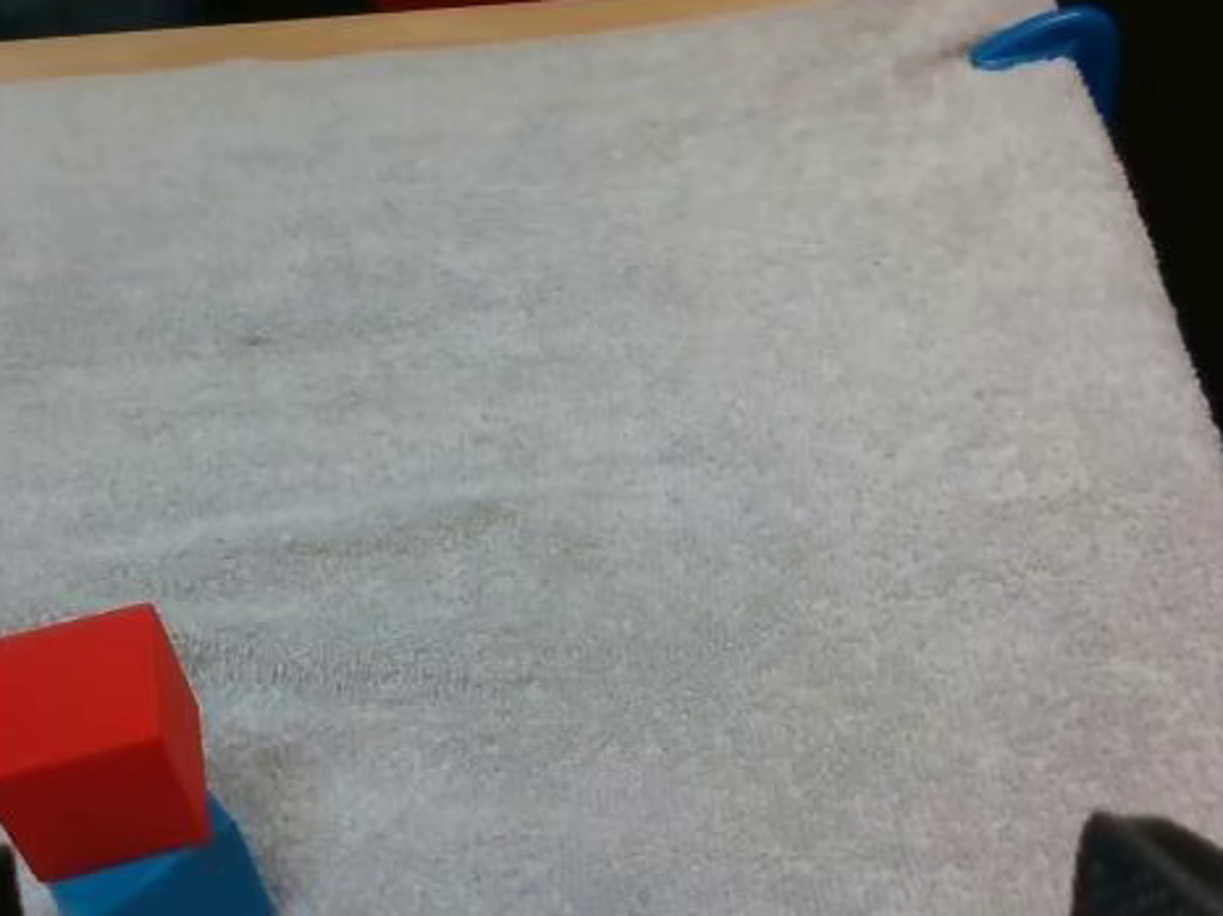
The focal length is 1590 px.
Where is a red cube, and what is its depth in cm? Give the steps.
Pixel: (87, 723)
Edges: (57, 626), (116, 863)
Size in pixels = sqrt((116 - 57)^2 + (863 - 626)^2) = 244 px
Physical size: about 5.2 cm
Depth = focal length * physical size / size in pixels = 1590 * 5.2 / 244 = 33.9 cm
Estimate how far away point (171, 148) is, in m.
0.614
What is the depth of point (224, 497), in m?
0.474
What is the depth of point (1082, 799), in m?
0.366
